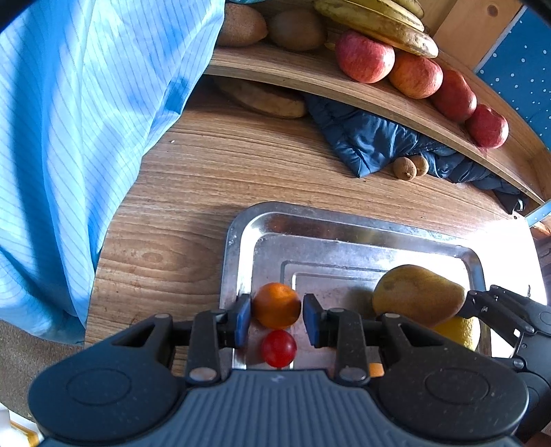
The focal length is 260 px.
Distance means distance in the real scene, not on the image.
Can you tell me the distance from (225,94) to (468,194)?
1.211 feet

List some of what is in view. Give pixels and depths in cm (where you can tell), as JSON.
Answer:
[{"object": "small orange", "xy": [277, 305], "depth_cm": 14.7}, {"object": "red cherry tomato", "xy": [278, 347], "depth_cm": 15.1}, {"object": "bananas", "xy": [375, 20]}]

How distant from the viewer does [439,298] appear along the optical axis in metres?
0.146

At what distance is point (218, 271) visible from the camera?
0.182m

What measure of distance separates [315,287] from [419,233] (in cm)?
12.3

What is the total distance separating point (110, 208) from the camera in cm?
16.3

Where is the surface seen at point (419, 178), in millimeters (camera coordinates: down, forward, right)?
(-77, 285, 181)

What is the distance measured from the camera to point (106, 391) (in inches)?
1.77

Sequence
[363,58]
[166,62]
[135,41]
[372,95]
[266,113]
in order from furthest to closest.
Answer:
1. [266,113]
2. [372,95]
3. [363,58]
4. [166,62]
5. [135,41]

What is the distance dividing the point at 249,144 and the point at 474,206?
1.092 ft

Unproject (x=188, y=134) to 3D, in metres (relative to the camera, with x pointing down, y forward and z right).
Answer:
(-0.102, 0.225, -0.088)

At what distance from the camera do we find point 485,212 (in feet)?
1.002

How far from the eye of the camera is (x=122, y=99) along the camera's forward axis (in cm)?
14.5

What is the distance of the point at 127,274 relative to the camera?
162mm

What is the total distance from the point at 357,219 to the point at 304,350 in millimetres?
116

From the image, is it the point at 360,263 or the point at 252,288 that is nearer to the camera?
the point at 252,288

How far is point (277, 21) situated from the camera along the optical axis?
18.3 cm

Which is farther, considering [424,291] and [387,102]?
[387,102]
